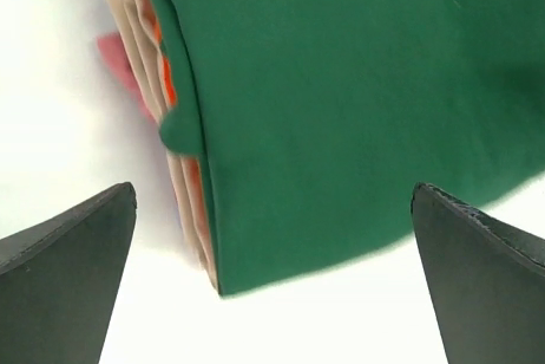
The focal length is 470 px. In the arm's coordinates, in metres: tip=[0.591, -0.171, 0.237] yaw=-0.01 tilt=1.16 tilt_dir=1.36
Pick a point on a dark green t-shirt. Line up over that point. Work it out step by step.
Dark green t-shirt: at (358, 85)
Going straight down, the gripper lands at: (150, 222)
Gap right in the picture ≈ 0.094 m
Gap up in the picture ≈ 0.075 m
Picture right, in the arm's axes = (cos(yaw), sin(yaw)) = (cos(-0.01), sin(-0.01)) = (1.000, -0.010)
Picture up, in the arm's axes = (-sin(yaw), cos(yaw)) = (0.010, 1.000)
Move = gap right * picture right + gap up * picture up = 0.094 * (1.000, -0.010) + 0.075 * (0.010, 1.000) = (0.095, 0.074) m
New position = tip + move = (0.591, -0.171) + (0.095, 0.074) = (0.686, -0.097) m
Distance to move = sqrt(0.095^2 + 0.074^2) = 0.120 m
Lined up to begin with (within 0.02 m)? 0.120 >= 0.02, so no
